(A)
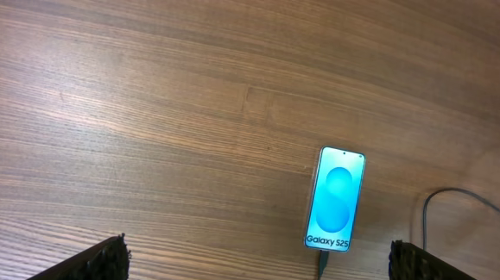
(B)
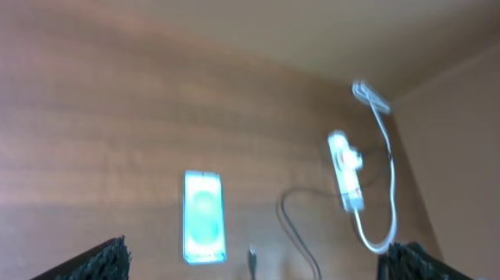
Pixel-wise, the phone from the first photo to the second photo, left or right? left
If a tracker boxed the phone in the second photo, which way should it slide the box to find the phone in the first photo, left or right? right
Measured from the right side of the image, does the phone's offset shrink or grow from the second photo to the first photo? shrink
